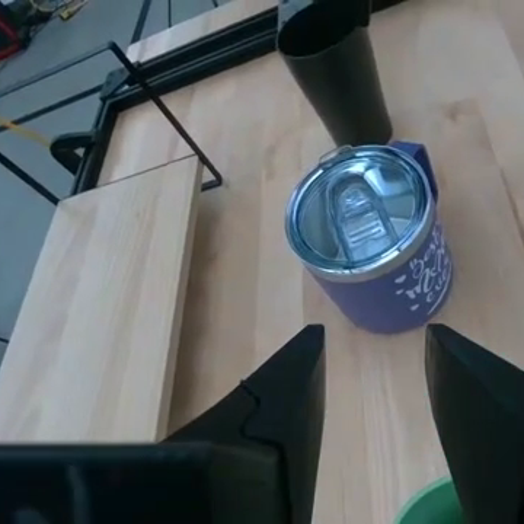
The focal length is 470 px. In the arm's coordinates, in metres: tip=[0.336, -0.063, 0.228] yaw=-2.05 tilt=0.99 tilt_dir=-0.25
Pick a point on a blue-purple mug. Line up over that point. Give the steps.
Blue-purple mug: at (368, 239)
Spot straight below the gripper: (474, 499)
Error right in the image ≈ -0.033 m
Error up in the image ≈ 0.136 m
Image right, in the arm's axes = (cos(yaw), sin(yaw)) = (cos(-2.05), sin(-2.05)) = (-0.461, -0.887)
Image up, in the arm's axes = (-sin(yaw), cos(yaw)) = (0.887, -0.461)
Move = error right × image right + error up × image up = -0.033 × (-0.461, -0.887) + 0.136 × (0.887, -0.461) = (0.136, -0.033) m
New position = tip + move = (0.336, -0.063) + (0.136, -0.033) = (0.472, -0.096) m
Distance to move = √(0.136² + (-0.033)²) = 0.140 m
Already lined up (within 0.02 m)? 0.140 ≥ 0.02, so no
